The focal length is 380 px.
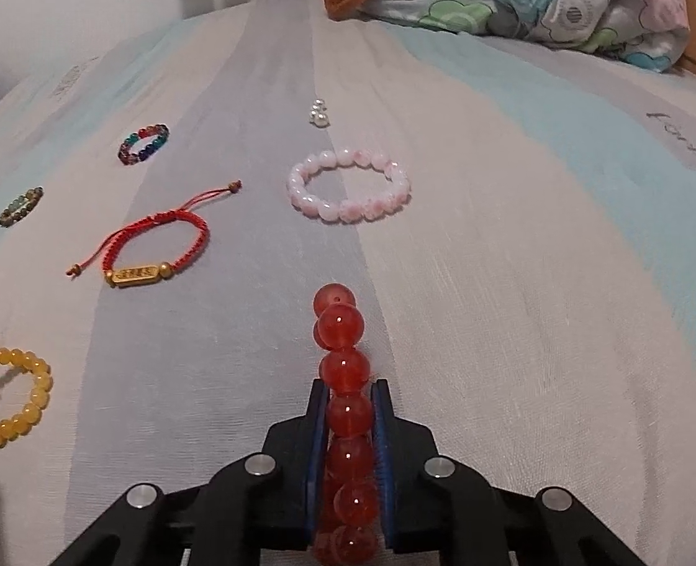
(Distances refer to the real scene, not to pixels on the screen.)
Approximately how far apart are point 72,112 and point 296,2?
2.112ft

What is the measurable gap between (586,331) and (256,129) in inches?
11.25

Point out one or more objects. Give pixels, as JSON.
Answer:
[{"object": "red bead bracelet", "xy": [340, 322]}]

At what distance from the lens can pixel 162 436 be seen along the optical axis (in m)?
0.134

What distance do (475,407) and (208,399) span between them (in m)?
0.106

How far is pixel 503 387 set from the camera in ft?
0.451

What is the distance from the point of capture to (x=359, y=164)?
0.792ft

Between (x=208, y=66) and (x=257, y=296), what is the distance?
54.8 cm

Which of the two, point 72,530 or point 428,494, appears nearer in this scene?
point 428,494

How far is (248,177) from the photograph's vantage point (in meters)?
0.247

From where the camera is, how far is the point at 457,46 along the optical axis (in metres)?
0.512

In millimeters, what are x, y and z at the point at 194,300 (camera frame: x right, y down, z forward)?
(-76, 8, 179)

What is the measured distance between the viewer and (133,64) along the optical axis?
676 mm

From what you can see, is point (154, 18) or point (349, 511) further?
point (154, 18)

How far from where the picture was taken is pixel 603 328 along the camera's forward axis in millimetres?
147

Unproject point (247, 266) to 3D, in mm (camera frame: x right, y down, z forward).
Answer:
(-51, -9, 190)

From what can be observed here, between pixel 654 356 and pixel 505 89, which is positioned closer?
pixel 654 356

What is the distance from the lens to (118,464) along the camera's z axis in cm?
12.5
